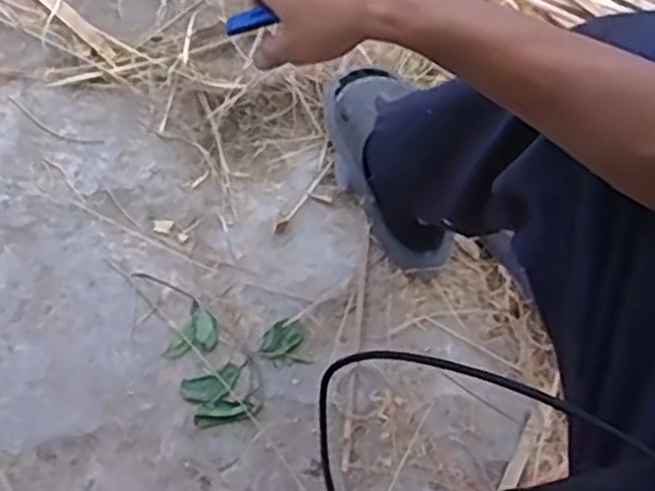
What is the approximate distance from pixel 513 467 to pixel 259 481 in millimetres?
303

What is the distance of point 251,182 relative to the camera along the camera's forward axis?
1080 millimetres

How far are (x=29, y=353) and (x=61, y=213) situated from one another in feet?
0.633

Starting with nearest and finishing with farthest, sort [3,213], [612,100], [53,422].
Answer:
1. [612,100]
2. [53,422]
3. [3,213]

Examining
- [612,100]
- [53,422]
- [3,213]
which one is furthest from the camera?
[3,213]

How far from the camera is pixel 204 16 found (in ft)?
3.727

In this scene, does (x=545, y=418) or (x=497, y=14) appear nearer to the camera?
(x=497, y=14)

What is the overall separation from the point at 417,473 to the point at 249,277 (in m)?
0.320

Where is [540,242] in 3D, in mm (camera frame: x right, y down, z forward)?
(168, -2, 635)

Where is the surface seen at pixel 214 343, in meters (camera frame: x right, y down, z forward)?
(-0.142, 0.123, 0.989)

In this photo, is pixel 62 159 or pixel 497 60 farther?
pixel 62 159

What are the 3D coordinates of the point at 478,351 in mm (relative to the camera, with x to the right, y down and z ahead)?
(191, 134, 1012)

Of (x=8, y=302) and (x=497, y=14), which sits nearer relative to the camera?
(x=497, y=14)

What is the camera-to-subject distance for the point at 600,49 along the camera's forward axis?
1.549 feet

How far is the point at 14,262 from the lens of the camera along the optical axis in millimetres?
1017

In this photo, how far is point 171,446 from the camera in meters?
0.947

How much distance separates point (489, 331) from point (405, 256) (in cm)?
14.4

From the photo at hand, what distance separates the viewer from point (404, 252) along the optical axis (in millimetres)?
1042

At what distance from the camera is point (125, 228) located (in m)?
1.037

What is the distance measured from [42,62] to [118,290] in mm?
362

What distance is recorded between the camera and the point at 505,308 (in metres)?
1.038

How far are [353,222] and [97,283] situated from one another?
34.7cm

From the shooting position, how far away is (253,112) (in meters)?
1.119
